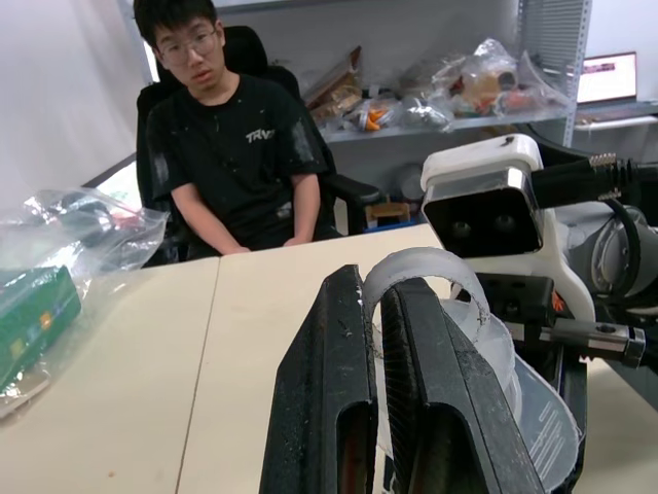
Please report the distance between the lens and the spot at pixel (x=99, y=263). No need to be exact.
About 52cm
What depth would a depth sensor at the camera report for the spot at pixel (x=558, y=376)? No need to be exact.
About 15cm
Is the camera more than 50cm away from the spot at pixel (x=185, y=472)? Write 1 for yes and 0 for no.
0
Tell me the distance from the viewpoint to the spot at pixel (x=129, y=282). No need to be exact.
About 56cm
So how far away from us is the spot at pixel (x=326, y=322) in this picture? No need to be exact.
About 7cm
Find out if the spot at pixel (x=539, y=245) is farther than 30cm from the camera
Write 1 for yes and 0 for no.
0
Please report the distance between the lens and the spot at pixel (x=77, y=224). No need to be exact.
About 51cm
